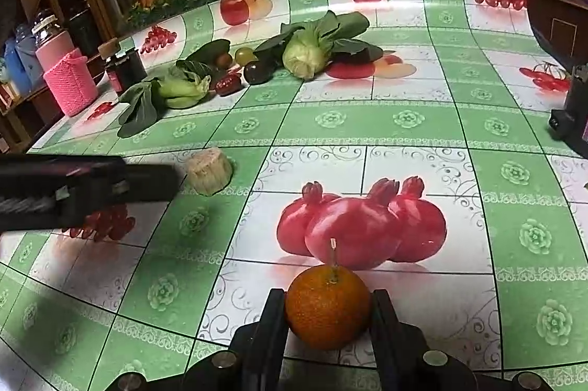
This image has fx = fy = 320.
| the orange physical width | 2.9 cm. |
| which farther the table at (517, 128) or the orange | The table. |
